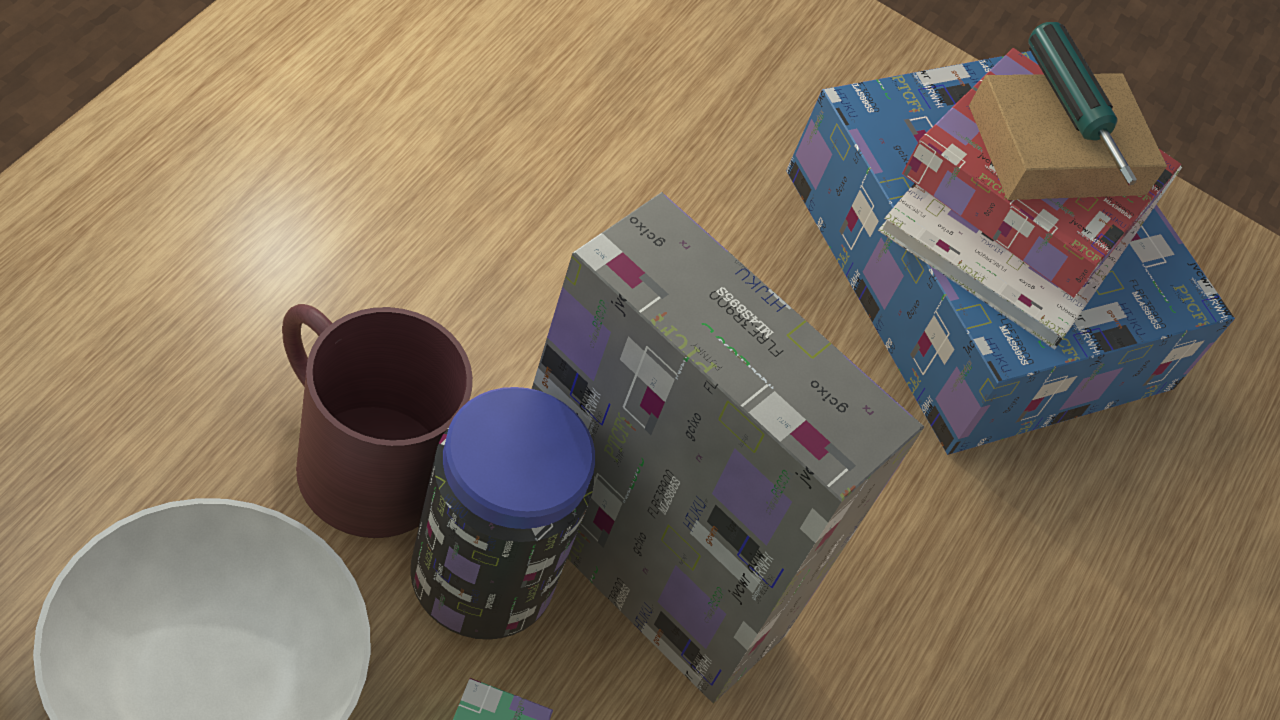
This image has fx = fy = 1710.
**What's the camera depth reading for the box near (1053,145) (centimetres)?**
~95.7 centimetres.

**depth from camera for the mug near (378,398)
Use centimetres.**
~93.2 centimetres.

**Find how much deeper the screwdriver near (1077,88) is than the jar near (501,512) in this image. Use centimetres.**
~18.5 centimetres.

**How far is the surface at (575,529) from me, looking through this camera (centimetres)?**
~81.5 centimetres.

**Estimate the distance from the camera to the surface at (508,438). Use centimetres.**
~79.5 centimetres.

